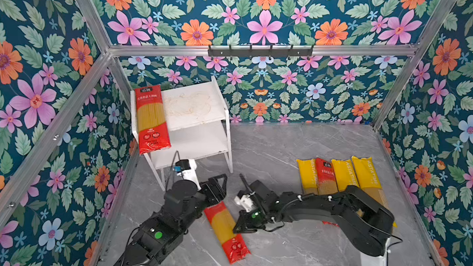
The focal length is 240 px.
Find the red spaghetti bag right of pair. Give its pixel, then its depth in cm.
(153, 130), 72.1 cm
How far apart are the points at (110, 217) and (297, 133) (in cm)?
89.7
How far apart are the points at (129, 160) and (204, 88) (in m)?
0.56
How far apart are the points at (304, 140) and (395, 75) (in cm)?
47.0
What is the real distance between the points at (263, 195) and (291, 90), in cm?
57.3
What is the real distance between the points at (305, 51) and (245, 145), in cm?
47.7
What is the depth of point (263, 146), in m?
1.15
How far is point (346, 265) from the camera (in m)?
0.82
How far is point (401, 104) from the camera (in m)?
1.08
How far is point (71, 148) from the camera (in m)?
0.79
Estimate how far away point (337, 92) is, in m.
1.12
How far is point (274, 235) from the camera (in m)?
0.89
